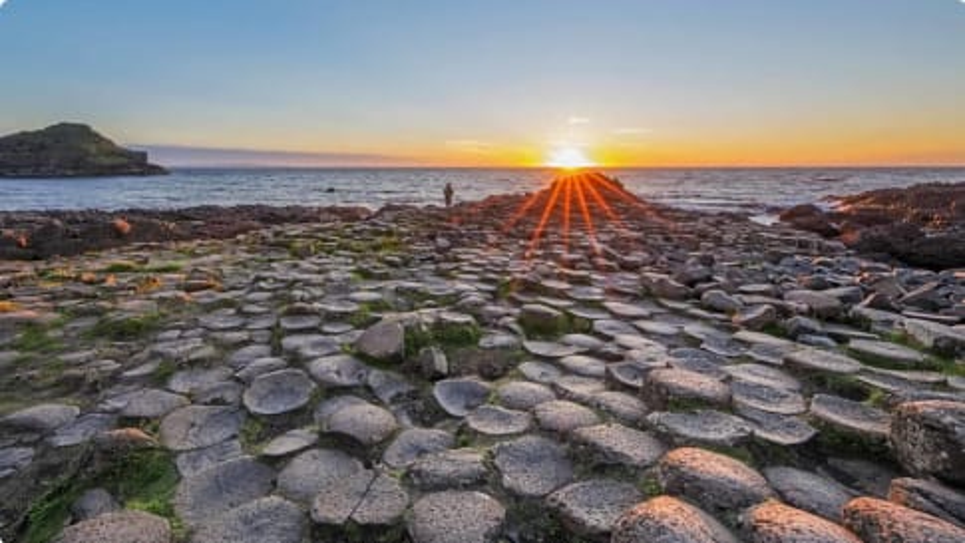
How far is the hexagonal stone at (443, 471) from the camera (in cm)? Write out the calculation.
Endpoints: (407, 473), (486, 466)
Actual span ≈ 27.8 cm
Span in the image = sqrt((486 - 407)^2 + (473 - 466)^2) = 79 px
Focal length ≈ 470 px
Depth = focal length * actual span / span in the image = 470 * 27.8 / 79 = 165.4 cm
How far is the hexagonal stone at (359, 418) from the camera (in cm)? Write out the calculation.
Endpoints: (324, 408), (395, 431)
Actual span ≈ 31.7 cm
Span in the image = sqrt((395 - 324)^2 + (431 - 408)^2) = 75 px
Depth = focal length * actual span / span in the image = 470 * 31.7 / 75 = 198.7 cm
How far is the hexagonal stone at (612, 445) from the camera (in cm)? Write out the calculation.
Endpoints: (572, 440), (664, 448)
Actual span ≈ 34.1 cm
Span in the image = sqrt((664 - 572)^2 + (448 - 440)^2) = 92 px
Depth = focal length * actual span / span in the image = 470 * 34.1 / 92 = 174.2 cm
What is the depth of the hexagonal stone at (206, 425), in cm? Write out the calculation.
Endpoints: (159, 426), (240, 426)
Actual span ≈ 35.1 cm
Span in the image = 240 - 159 = 81 px
Depth = focal length * actual span / span in the image = 470 * 35.1 / 81 = 203.7 cm
